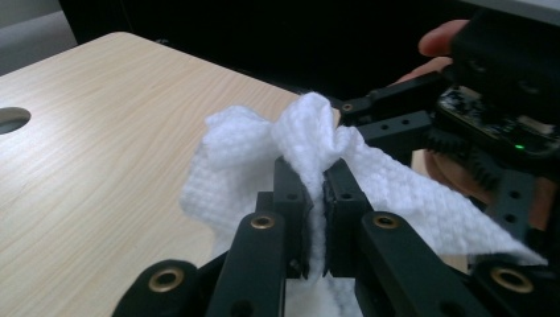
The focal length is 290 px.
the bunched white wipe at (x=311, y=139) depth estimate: 95 mm.
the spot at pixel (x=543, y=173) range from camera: 113 mm.
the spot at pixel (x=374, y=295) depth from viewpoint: 66 mm.
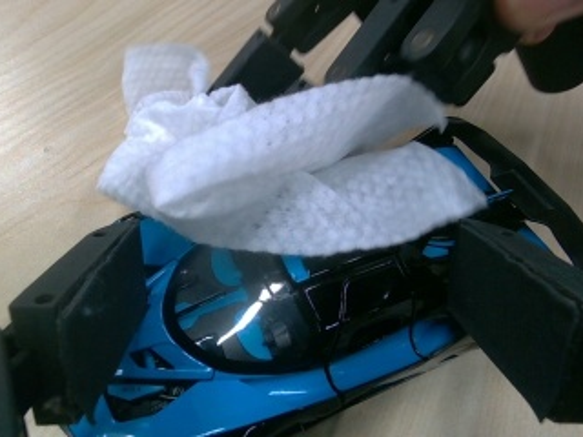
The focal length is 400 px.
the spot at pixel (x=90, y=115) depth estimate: 162 mm.
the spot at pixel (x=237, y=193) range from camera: 90 mm.
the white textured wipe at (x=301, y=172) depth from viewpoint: 97 mm.
